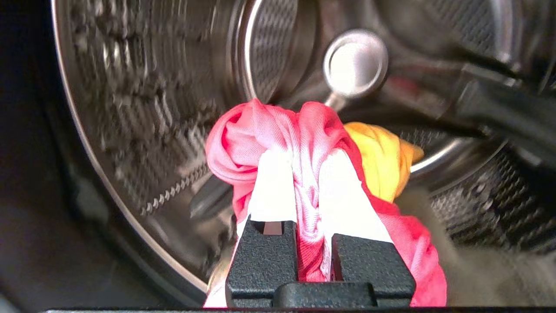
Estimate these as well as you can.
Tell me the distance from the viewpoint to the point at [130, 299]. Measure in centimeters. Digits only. 23.1
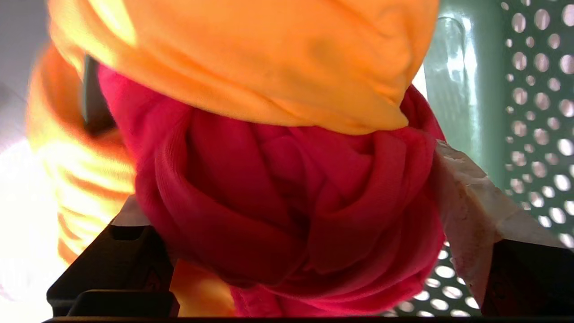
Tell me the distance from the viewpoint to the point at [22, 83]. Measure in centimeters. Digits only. 45.8
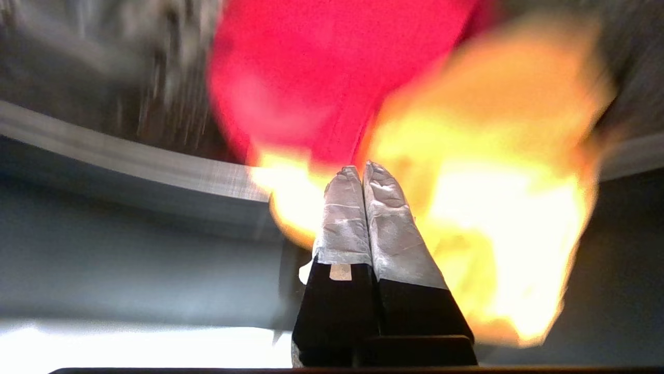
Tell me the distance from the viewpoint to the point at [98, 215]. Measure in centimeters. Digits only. 19.5
